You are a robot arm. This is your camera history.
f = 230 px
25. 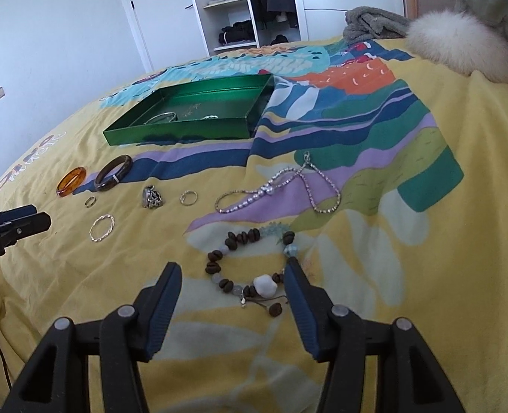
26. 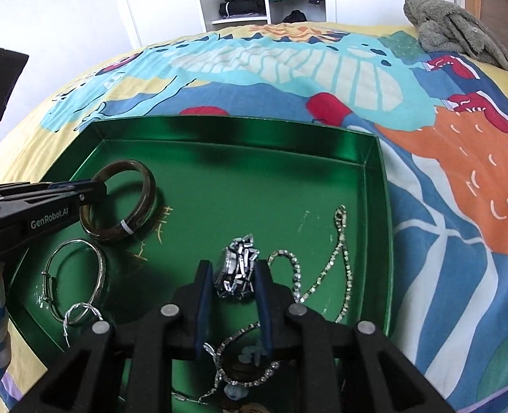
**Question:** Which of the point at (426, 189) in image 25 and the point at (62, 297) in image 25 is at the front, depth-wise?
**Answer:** the point at (426, 189) in image 25

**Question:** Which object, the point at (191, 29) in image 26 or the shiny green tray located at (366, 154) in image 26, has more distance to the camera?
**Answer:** the point at (191, 29) in image 26

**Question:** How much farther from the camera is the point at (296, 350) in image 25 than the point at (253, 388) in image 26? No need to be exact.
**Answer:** 3 centimeters

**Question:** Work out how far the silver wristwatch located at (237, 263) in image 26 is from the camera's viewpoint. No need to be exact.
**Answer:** 12 centimeters

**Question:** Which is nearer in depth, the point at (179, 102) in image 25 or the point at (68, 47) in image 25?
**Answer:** the point at (179, 102) in image 25

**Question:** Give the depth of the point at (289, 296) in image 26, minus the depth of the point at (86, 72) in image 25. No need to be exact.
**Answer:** -137 centimeters

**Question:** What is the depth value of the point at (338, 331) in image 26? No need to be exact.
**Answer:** 7 centimeters

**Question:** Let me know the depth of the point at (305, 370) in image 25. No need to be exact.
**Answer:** 10 centimeters

